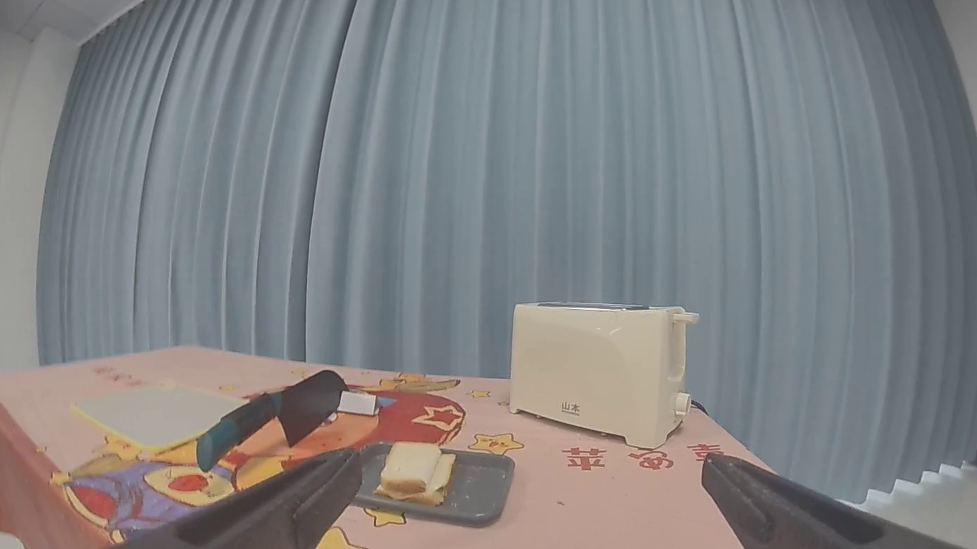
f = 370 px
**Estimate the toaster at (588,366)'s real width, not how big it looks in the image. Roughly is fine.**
Around 6 inches

